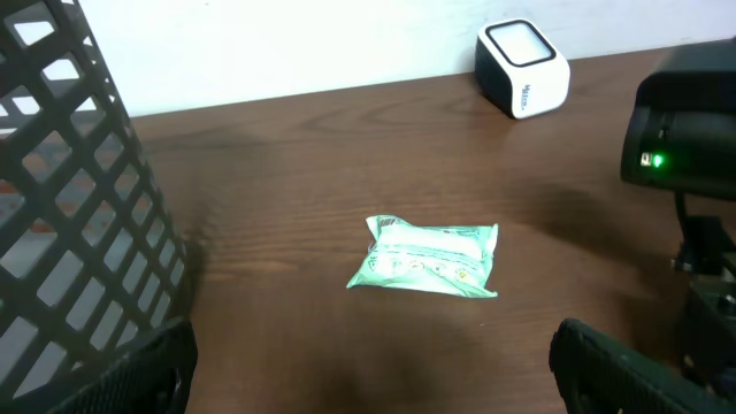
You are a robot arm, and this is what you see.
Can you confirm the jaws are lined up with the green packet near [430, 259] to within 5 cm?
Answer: Nope
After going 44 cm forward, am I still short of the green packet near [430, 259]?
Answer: Nope
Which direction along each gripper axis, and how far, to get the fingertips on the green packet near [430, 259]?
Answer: Right by 5.0 cm, down by 10.8 cm, forward by 19.6 cm
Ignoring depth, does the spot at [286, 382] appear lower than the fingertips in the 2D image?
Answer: Yep
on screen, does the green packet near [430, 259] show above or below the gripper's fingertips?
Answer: Above
